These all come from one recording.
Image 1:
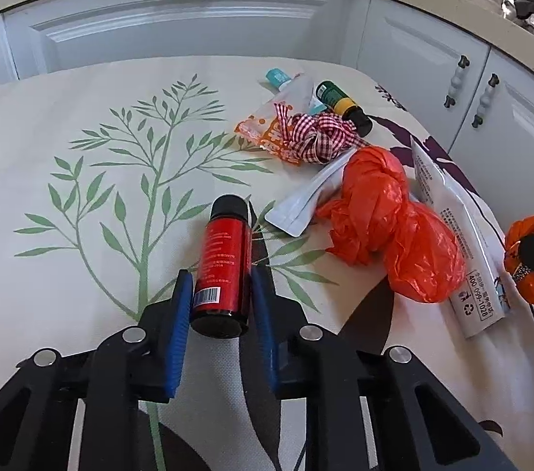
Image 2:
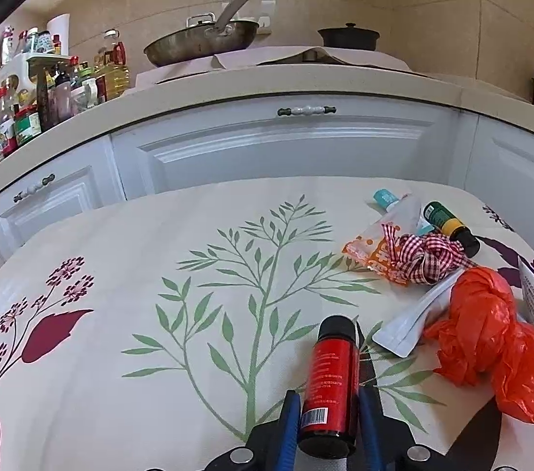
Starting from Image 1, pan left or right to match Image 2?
left

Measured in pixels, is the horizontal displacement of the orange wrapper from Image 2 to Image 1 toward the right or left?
left

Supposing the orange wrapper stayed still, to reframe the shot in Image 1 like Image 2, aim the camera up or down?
up

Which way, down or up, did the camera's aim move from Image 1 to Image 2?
up

